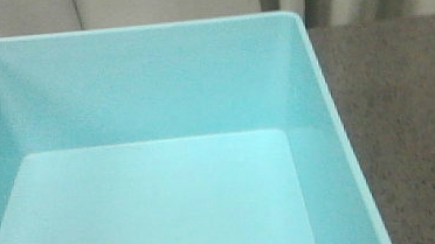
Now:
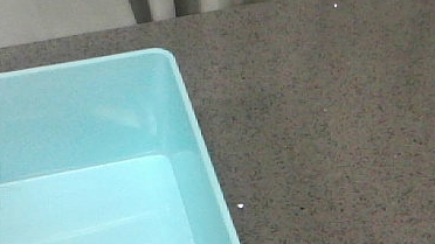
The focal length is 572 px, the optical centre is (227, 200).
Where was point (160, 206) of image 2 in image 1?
[272, 170]
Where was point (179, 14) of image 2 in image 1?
[308, 31]
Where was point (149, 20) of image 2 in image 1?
hidden
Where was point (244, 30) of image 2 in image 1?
[372, 39]
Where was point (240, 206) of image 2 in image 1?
hidden
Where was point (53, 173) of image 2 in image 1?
[173, 138]
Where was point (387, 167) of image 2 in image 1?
out of view
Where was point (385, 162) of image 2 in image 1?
out of view
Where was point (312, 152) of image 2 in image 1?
out of view
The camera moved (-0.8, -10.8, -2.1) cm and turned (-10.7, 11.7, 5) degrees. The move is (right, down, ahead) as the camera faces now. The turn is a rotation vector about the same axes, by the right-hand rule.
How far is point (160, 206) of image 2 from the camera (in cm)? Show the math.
In image 1: (272, 170)
Lens distortion: small
Without the rotation = (272, 170) rotated by (10.7, -11.7, -5) degrees = (146, 61)
Shift in y = 61 − 206 = -145 px
Pixels from centre = 61 − 200 = -139 px
Depth = (focal length × move down − pixels from centre × move ahead) ÷ shift = (572 × (-10.8) − (-139) × (-2.1)) ÷ (-145) = (-6177.6 − 291.9) ÷ (-145) = -6469.5 ÷ (-145) = 44.6 cm
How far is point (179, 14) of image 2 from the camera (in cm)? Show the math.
In image 1: (308, 31)
Lens distortion: small
Without the rotation = (308, 31) rotated by (10.7, -11.7, -5) degrees = (171, -94)
Shift in y = -94 − 14 = -108 px
Pixels from centre = -94 − 200 = -294 px
Depth = (focal length × move down − pixels from centre × move ahead) ÷ shift = (572 × (-10.8) − (-294) × (-2.1)) ÷ (-108) = (-6177.6 − 617.4) ÷ (-108) = -6795 ÷ (-108) = 62.9 cm
